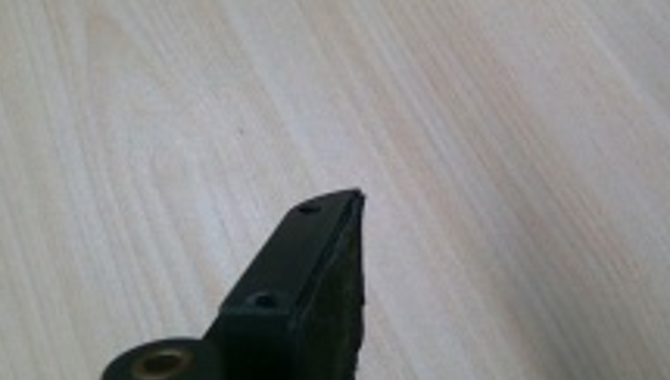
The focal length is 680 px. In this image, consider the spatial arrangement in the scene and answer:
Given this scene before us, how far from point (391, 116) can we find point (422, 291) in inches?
1.82

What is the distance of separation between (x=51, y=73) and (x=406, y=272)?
12.7 cm

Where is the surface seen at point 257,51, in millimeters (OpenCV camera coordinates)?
(-21, -39, 197)

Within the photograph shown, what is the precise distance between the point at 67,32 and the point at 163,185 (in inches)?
2.47

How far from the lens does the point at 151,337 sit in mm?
186

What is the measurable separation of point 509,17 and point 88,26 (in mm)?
127

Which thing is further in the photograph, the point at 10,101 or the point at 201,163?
the point at 10,101

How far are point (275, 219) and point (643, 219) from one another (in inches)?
3.65

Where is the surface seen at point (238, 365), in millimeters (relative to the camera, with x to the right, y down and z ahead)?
(-10, 19, 74)

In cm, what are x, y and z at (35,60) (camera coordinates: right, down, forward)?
(-8.8, -3.9, 22.3)

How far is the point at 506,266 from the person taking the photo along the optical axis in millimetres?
158

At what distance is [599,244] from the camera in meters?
0.151

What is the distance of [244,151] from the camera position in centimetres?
19.0

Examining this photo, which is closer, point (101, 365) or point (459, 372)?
point (459, 372)

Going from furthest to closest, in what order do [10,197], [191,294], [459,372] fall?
[10,197] > [191,294] > [459,372]

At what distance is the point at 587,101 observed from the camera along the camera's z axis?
160 millimetres

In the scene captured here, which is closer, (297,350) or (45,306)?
(297,350)

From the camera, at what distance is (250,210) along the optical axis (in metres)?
0.185

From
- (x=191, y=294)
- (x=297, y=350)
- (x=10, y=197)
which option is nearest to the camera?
(x=297, y=350)

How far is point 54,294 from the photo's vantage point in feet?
0.655

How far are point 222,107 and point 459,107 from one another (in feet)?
0.219

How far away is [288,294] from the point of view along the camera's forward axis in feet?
0.251

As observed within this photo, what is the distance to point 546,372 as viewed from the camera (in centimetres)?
14.9
